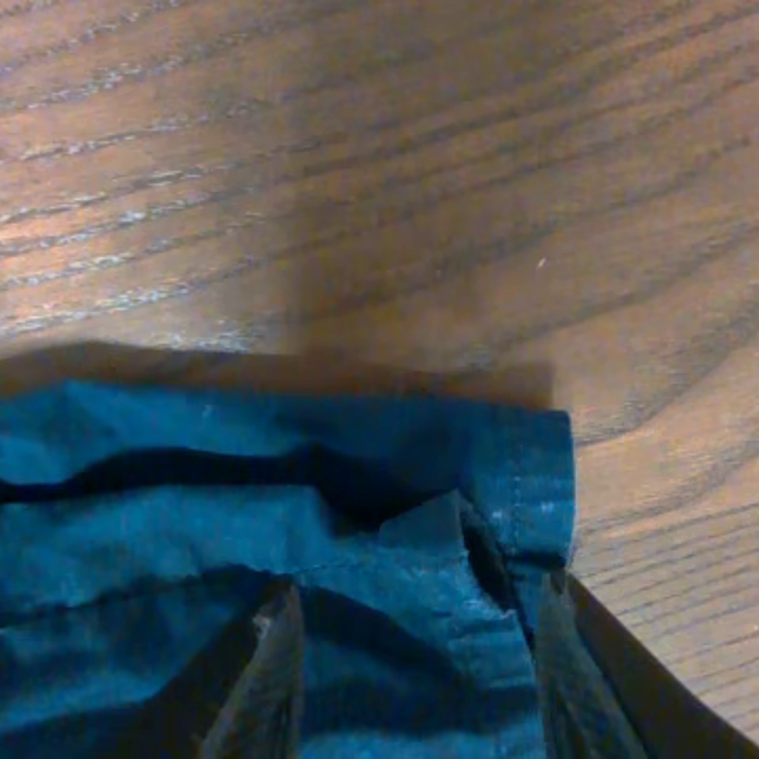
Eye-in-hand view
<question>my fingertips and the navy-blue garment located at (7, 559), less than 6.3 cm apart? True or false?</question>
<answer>False.</answer>
